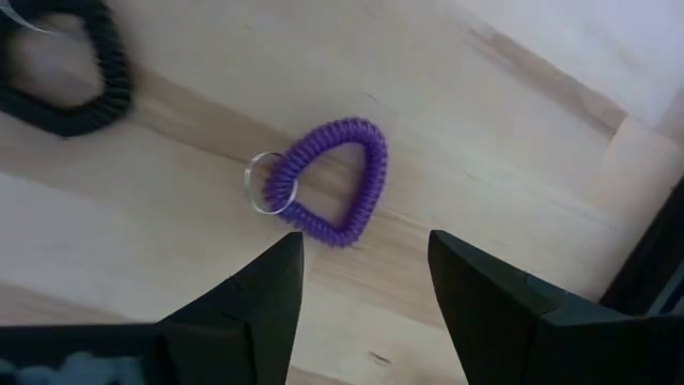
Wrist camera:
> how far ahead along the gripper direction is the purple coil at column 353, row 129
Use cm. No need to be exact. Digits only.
4
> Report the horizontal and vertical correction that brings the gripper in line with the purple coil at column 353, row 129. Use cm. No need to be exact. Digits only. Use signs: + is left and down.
[1, -3]
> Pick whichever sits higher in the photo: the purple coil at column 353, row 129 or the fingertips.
the purple coil at column 353, row 129
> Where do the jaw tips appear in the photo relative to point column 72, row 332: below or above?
above
